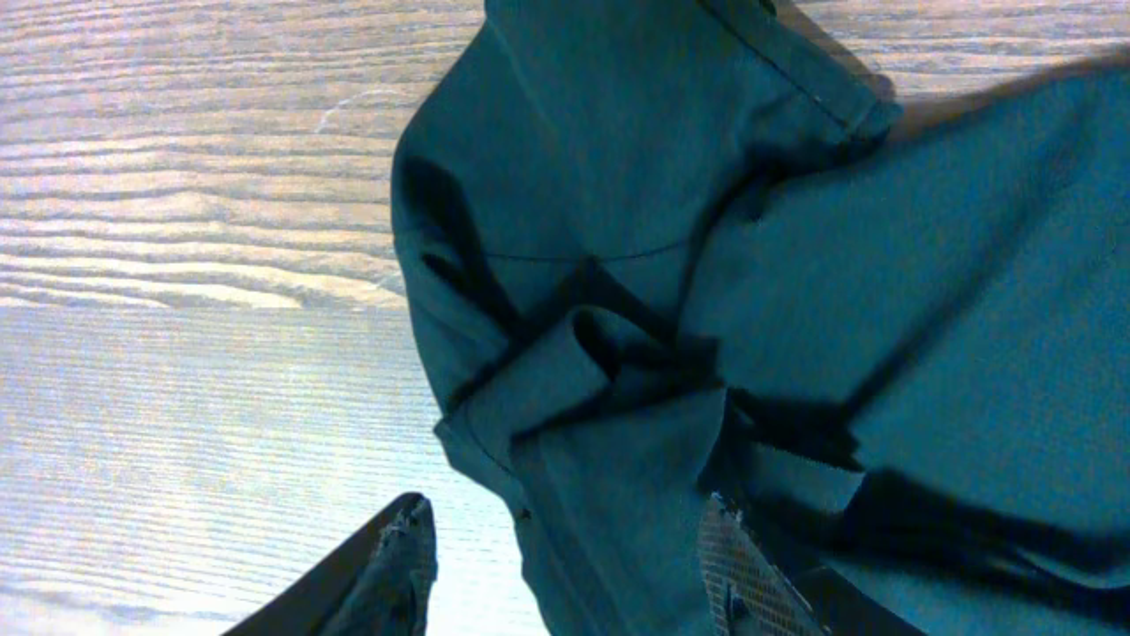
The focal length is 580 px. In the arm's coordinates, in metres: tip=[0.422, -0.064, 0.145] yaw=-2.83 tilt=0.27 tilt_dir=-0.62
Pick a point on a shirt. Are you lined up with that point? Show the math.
Shirt: at (601, 354)
Going straight down, the gripper lands at: (623, 323)
Error right in the picture ≈ -0.008 m
Error up in the picture ≈ -0.012 m
Picture right, in the arm's axes = (cos(yaw), sin(yaw)) = (cos(-2.83), sin(-2.83)) = (-0.952, -0.307)
Picture up, in the arm's axes = (-sin(yaw), cos(yaw)) = (0.307, -0.952)
Move = error right × picture right + error up × picture up = -0.008 × (-0.952, -0.307) + (-0.012) × (0.307, -0.952) = (0.004, 0.014) m
Target = tip + move = (0.422, -0.064) + (0.004, 0.014) = (0.426, -0.050) m
Length of the move = √(0.004² + 0.014²) = 0.015 m
Lined up (within 0.02 m)? 0.015 < 0.02, so yes
